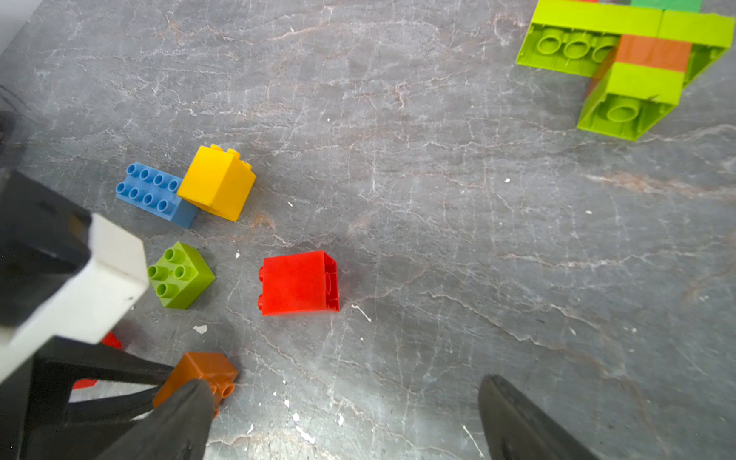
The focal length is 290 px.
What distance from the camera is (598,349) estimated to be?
6.33 inches

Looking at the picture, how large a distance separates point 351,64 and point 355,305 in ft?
0.606

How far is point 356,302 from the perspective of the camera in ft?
0.606

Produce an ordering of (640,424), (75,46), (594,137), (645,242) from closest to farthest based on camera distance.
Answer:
(640,424) → (645,242) → (594,137) → (75,46)

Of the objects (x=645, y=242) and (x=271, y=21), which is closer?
(x=645, y=242)

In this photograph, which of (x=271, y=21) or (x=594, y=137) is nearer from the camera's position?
(x=594, y=137)

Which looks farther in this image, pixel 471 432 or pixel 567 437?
pixel 471 432

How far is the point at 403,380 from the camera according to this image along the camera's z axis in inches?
6.63

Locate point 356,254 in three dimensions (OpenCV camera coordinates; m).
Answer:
(-0.009, 0.016, 0.194)

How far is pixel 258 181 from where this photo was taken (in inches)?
8.74

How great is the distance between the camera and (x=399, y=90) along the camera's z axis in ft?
0.741

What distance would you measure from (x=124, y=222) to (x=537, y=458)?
0.996ft

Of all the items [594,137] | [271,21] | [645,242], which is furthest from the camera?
[271,21]

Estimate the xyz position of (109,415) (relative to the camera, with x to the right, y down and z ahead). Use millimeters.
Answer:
(-143, 96, 146)

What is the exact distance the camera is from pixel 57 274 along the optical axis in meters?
0.075

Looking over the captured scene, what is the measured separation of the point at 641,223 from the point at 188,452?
238 mm

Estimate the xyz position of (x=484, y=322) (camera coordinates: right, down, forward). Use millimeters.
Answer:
(66, 50, 172)

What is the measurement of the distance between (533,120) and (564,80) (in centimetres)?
3.6

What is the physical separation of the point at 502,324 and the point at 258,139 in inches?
8.57

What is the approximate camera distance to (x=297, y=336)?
183mm

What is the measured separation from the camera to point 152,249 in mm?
219

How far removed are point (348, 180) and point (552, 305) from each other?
0.144m

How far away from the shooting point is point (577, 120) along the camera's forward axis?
0.199m
